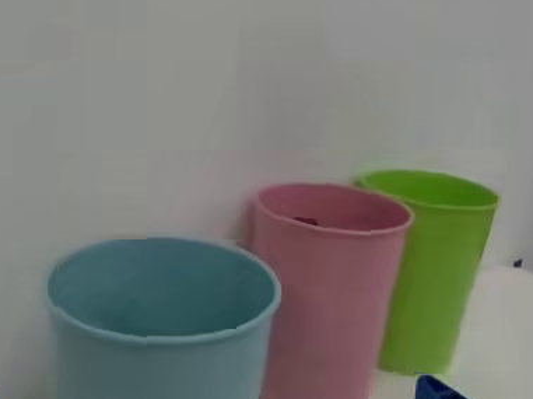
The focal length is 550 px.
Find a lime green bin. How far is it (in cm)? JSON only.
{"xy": [445, 244], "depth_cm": 59.3}
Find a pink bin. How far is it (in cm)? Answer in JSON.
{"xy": [336, 265], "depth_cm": 50.7}
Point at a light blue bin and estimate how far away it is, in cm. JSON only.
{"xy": [158, 374], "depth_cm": 31.7}
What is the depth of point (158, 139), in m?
0.526
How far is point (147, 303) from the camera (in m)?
0.454
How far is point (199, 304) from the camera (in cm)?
45.0
